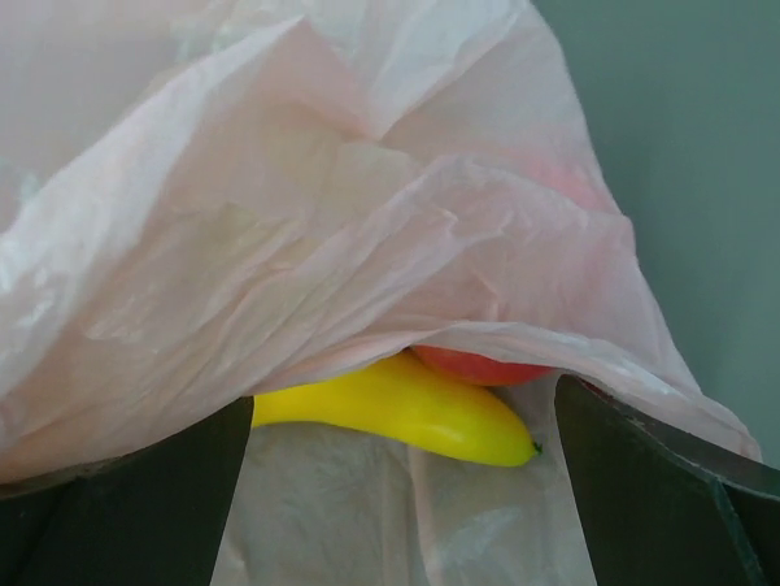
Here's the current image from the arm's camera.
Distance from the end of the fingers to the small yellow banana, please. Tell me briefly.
Estimated at 0.8 in.
